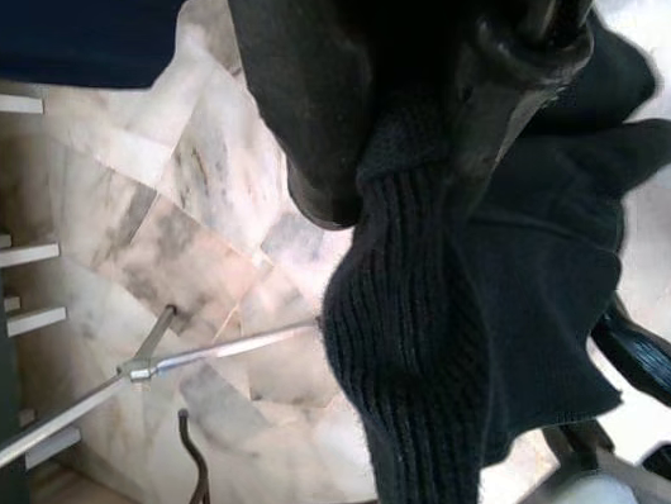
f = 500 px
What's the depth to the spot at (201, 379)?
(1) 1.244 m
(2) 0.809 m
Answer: 1
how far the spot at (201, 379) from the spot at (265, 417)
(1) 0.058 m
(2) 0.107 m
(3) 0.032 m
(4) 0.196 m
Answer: 4
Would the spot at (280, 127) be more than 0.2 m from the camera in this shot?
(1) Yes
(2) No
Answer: 2
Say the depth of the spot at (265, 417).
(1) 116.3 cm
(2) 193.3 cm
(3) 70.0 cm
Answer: 1
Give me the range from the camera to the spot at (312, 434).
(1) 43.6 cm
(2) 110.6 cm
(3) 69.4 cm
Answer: 2
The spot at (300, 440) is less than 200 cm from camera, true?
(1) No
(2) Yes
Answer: 2
